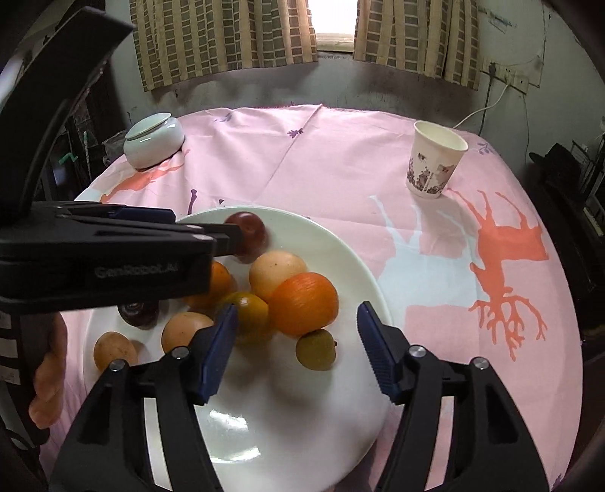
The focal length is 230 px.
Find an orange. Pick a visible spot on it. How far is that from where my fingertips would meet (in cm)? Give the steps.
Where the fingertips would meet: at (301, 311), depth: about 12.9 cm
Orange: at (303, 304), depth: about 13.2 cm
Forward = object depth - fingertip depth = 13.2 - 12.9 = 0.3 cm
Right of the fingertips: about 0.1 cm
Down from the fingertips: about -0.3 cm
Distance = sqrt(forward^2 + right^2 + down^2) = sqrt(0.3^2 + 0.1^2 + (-0.3)^2) = 0.4 cm
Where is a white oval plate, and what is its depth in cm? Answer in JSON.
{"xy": [282, 426], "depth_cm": 12.3}
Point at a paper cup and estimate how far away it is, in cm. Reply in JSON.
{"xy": [438, 149], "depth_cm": 20.6}
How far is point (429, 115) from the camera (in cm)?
74.6
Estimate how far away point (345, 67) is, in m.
0.71
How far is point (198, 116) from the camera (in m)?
0.53
